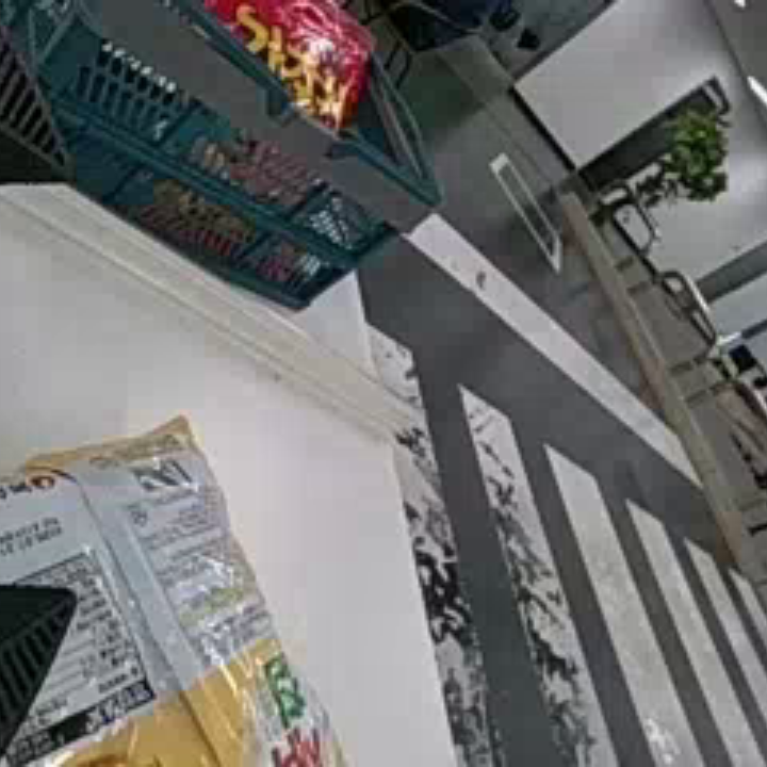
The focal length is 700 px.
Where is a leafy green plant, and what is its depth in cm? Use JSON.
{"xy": [688, 177], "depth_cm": 853.3}
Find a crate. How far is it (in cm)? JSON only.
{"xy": [202, 177], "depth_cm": 46.2}
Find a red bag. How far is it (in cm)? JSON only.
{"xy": [311, 43], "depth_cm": 55.3}
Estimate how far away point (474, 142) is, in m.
5.904
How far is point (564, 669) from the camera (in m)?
2.354
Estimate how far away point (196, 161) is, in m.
0.457
